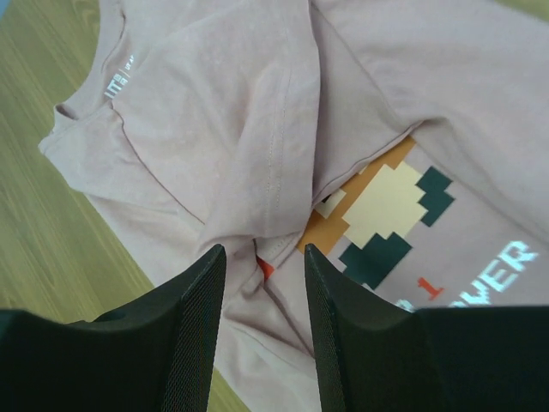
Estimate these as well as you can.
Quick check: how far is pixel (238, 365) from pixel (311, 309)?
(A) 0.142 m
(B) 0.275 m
(A) 0.142 m

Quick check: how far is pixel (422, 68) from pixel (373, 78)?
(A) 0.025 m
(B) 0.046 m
(A) 0.025 m

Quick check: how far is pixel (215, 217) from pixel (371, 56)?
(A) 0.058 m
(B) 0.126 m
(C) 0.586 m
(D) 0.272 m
(B) 0.126 m

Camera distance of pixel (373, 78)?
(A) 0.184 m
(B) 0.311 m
(A) 0.184 m

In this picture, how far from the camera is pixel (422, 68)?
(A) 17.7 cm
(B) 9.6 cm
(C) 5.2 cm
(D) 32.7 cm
(A) 17.7 cm

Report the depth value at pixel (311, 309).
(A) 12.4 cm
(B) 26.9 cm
(A) 12.4 cm

